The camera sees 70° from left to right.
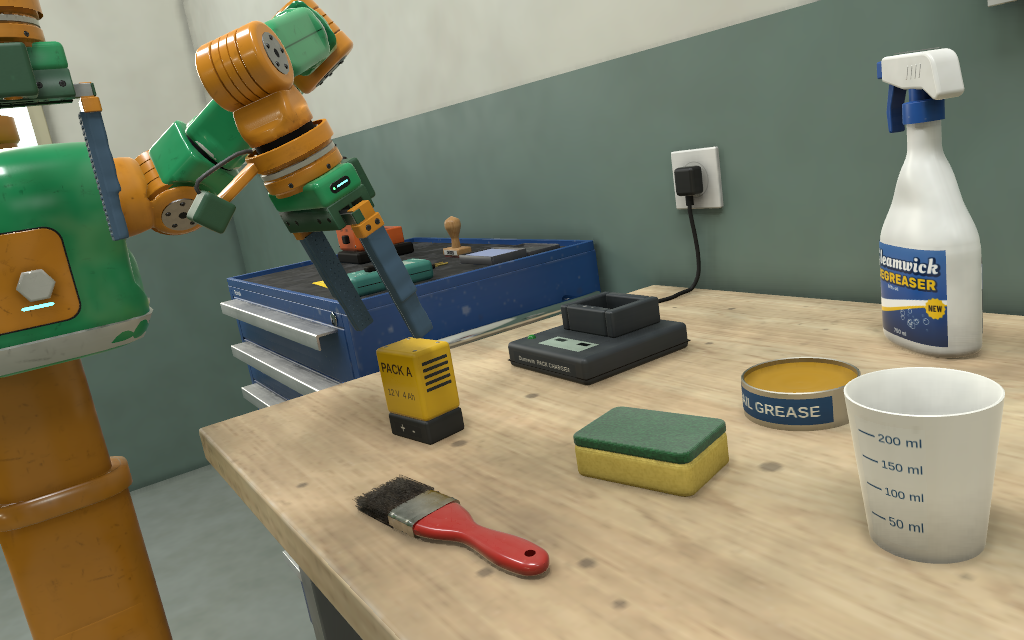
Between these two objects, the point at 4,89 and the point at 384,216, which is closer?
the point at 4,89

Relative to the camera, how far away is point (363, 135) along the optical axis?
6.322ft

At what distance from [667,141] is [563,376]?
1.576ft

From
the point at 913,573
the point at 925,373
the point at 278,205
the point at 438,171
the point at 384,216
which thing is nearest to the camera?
the point at 913,573

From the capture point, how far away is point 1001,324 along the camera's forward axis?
728 millimetres

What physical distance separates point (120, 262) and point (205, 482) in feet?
8.61

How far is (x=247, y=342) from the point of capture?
61.46 inches

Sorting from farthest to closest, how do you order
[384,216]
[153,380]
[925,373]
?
[153,380]
[384,216]
[925,373]

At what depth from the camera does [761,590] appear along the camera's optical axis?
38.3 centimetres

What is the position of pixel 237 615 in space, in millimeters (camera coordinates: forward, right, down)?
(2074, -771, 830)

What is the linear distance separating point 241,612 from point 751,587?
80.20 inches

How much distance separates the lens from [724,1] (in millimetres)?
945

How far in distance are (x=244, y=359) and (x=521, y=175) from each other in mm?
662

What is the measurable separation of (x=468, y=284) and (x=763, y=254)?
43.0cm

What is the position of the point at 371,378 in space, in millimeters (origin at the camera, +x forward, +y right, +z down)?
(893, -170, 71)

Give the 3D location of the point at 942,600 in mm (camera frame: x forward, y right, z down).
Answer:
(354, 206, 135)

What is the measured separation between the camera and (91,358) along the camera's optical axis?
2984mm

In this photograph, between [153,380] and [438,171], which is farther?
[153,380]

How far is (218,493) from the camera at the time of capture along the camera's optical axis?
9.677 ft

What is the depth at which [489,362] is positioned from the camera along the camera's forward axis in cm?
88.1

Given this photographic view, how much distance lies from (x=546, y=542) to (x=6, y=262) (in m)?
0.56

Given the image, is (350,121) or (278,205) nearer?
(278,205)

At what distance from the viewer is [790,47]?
883 millimetres
